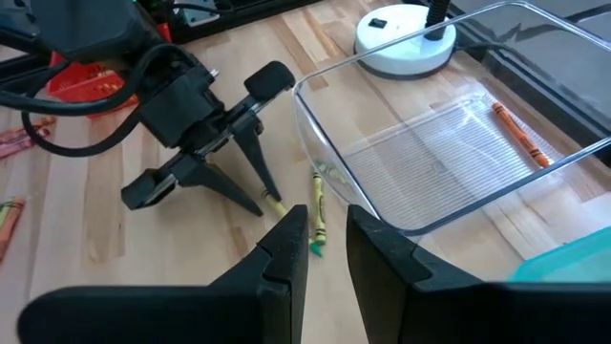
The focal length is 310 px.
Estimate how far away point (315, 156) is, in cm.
33.2
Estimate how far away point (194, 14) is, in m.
0.48
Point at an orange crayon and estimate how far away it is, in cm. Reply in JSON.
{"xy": [518, 134], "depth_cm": 31.1}
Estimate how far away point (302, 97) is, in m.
0.39
